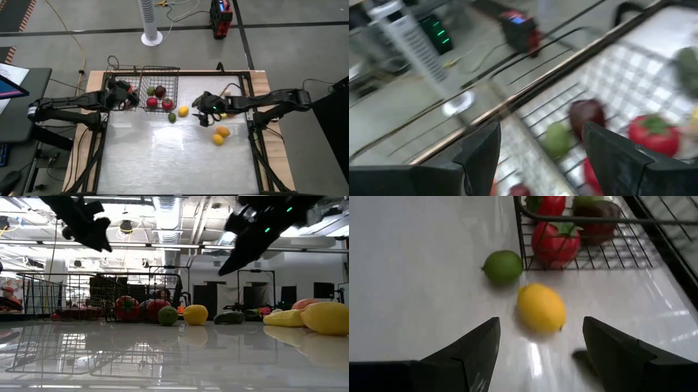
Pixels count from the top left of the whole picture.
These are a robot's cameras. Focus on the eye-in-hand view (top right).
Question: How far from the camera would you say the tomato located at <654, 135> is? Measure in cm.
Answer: Around 24.4 cm.

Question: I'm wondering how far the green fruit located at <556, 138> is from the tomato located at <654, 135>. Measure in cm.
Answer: Around 13.7 cm.

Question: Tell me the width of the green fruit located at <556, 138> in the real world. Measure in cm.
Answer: Around 5.3 cm.

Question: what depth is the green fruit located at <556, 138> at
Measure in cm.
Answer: Around 28.9 cm.

